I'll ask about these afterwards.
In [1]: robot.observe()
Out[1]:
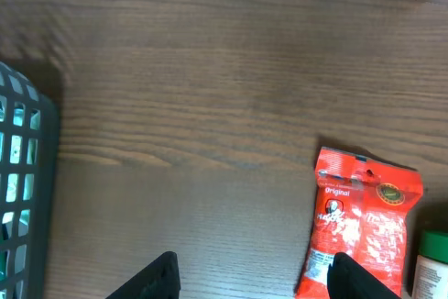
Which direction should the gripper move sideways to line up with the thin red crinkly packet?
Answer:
right
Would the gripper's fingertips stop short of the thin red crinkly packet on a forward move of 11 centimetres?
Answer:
Yep
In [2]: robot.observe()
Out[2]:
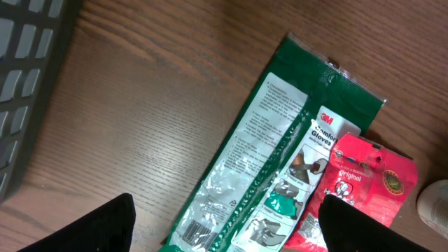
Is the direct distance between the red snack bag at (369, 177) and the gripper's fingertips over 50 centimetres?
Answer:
Nope
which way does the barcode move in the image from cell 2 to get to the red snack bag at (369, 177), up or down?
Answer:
up
